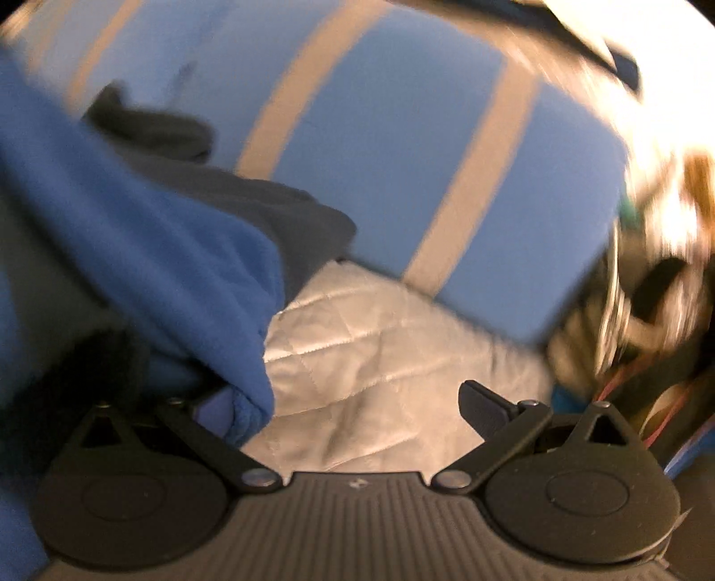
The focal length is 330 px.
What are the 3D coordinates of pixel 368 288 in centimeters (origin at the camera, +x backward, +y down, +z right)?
(-30.2, -1.7, 0.7)

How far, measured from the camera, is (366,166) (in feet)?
1.01

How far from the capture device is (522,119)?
0.28 m

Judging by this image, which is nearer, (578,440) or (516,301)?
(578,440)

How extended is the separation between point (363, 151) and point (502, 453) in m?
0.30

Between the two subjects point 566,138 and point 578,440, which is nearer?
point 578,440

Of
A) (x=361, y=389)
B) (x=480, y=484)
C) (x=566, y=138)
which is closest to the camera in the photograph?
(x=480, y=484)

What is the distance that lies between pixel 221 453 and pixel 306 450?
0.11m

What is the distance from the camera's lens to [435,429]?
0.697 ft

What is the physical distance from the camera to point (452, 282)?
33.9cm

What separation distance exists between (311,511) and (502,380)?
0.978 feet

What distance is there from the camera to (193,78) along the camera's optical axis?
298 mm

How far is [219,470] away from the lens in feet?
0.19

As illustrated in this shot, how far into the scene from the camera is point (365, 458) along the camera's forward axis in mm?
174

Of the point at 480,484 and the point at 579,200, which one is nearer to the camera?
the point at 480,484

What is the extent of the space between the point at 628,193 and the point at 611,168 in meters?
0.07

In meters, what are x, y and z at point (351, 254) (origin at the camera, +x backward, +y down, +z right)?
(-0.344, -0.055, -0.011)

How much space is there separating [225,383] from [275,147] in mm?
283

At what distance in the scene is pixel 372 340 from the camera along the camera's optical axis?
0.25 m

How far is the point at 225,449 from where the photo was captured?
2.59 inches

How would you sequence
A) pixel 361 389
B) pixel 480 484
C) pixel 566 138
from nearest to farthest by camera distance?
pixel 480 484, pixel 361 389, pixel 566 138

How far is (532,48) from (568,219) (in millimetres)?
288

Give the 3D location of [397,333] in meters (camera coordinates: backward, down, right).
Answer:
(-0.270, 0.021, 0.030)
